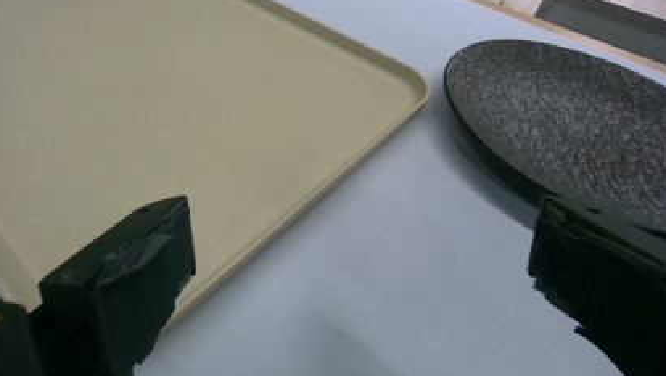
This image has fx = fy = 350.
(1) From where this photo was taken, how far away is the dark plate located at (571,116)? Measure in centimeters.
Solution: 26.8 centimeters, roughly.
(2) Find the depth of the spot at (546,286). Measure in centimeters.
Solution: Close to 8.4 centimeters.
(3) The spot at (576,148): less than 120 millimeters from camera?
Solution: no
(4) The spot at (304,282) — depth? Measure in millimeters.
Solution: Maybe 157 millimeters.
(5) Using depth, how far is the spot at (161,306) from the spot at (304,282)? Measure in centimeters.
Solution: Just about 8.8 centimeters.
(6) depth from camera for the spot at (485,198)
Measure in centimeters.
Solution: Roughly 20.9 centimeters from the viewpoint.
